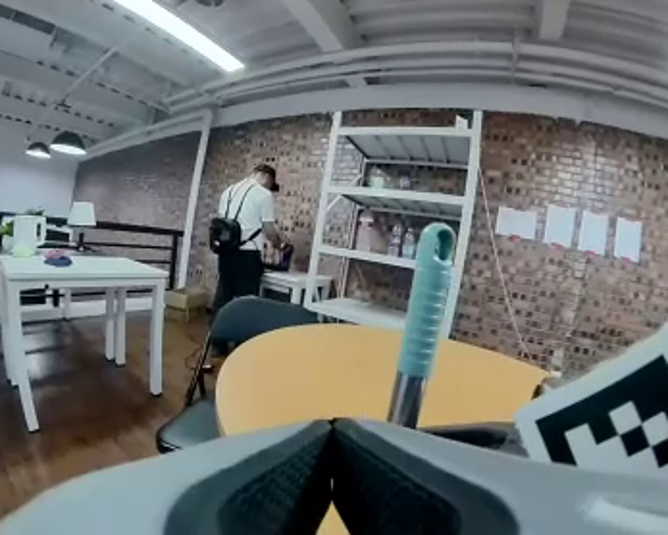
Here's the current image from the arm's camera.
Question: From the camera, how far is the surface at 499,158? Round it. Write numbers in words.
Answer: two hundred ten centimetres

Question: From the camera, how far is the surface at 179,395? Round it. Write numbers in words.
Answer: one hundred sixty centimetres

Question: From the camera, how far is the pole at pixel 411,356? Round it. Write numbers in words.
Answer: eighteen centimetres

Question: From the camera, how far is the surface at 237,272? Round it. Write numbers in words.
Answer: two hundred twenty-two centimetres

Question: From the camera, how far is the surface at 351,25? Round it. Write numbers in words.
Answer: two hundred eleven centimetres

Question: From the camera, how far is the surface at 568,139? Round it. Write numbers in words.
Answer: one hundred eighty-six centimetres

